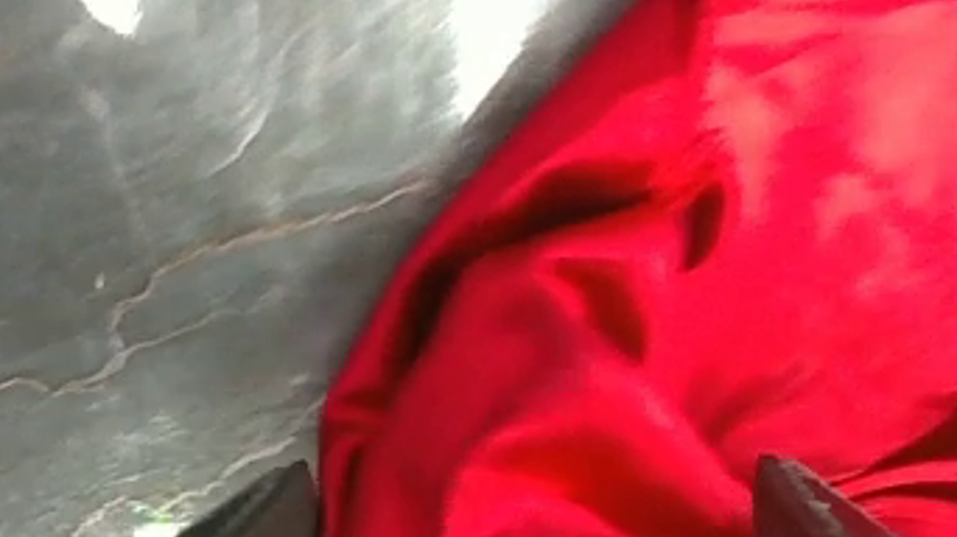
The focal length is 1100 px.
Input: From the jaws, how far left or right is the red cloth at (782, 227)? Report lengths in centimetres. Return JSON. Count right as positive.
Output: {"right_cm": 5}
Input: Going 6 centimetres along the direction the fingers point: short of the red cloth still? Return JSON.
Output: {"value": true}
